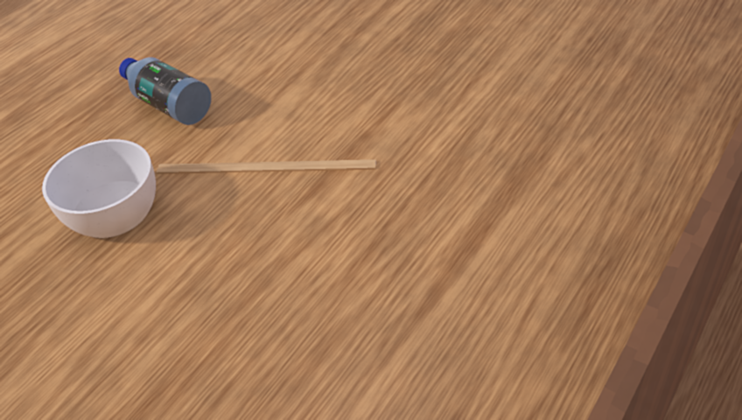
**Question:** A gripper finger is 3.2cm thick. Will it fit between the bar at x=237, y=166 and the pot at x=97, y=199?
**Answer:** no

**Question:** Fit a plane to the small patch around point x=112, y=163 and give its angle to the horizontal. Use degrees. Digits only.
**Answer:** 75

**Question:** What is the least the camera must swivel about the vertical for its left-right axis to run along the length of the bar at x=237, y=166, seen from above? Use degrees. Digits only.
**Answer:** 3

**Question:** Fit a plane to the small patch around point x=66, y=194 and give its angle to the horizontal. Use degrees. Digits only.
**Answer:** 71

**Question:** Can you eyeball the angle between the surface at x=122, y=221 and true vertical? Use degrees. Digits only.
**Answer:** 14

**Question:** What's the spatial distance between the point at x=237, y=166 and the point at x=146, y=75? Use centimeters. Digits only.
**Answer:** 18.7

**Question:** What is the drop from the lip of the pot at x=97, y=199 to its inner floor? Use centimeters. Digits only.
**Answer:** 5.3

